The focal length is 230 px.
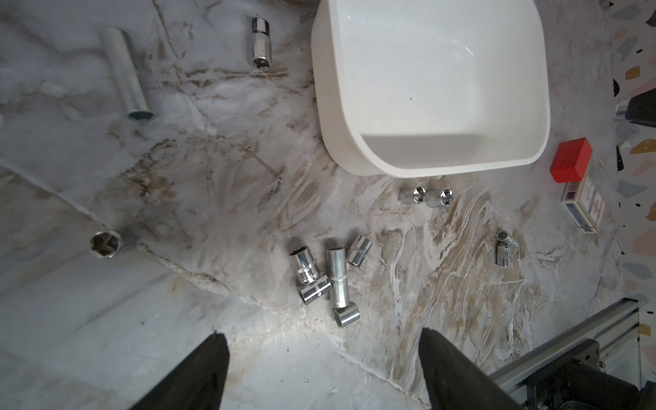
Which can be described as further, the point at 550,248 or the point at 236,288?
the point at 550,248

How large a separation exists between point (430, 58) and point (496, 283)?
0.275 m

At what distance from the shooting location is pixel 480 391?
6.1 cm

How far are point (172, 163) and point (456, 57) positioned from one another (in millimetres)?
318

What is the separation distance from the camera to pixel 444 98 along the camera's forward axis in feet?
0.869

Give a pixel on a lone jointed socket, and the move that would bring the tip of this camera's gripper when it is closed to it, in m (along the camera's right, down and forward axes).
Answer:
(503,248), offset (0.230, -0.008, 0.200)

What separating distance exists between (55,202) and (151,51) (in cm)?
10.9

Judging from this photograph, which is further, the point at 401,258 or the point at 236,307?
the point at 401,258

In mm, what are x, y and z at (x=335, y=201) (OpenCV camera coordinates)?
(10, -10, 213)

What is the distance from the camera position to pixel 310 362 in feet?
0.663

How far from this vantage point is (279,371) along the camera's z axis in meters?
0.191

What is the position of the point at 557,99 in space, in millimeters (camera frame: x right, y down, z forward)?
(374, -171, 369)

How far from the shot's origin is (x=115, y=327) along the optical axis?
15.0 centimetres

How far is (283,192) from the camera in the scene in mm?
194

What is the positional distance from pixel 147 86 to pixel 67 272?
122mm

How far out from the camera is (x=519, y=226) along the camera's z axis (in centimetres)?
32.7

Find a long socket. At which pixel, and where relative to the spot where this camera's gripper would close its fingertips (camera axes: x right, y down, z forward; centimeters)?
(125, 73), offset (-12.6, -13.3, 5.0)

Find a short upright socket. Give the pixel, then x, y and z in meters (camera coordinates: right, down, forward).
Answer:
(104, 243), at (-0.124, 0.016, 0.130)

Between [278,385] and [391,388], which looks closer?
[278,385]

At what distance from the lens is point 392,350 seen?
23.7 cm
